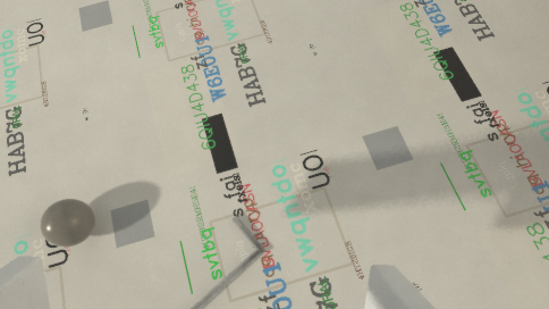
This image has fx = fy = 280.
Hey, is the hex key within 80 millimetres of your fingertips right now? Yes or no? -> yes
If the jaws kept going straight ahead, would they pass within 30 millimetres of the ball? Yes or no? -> no
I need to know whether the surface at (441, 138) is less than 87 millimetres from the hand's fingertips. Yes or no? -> no
